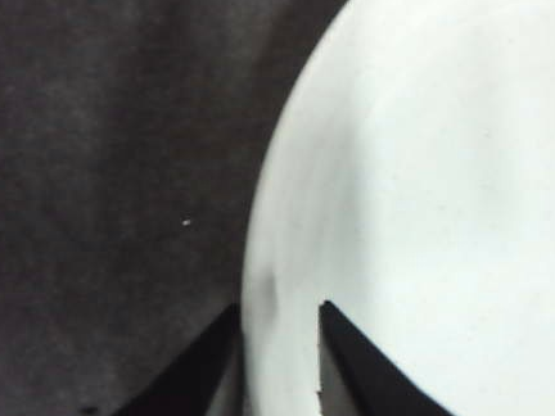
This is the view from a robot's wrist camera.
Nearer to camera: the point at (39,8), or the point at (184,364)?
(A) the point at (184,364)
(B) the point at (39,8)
A
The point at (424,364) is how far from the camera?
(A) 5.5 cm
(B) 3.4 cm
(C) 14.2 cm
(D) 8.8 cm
C
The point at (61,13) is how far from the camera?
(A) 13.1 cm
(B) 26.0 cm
A
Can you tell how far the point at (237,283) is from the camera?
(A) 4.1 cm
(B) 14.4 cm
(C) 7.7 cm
B
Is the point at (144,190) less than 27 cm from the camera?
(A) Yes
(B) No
A
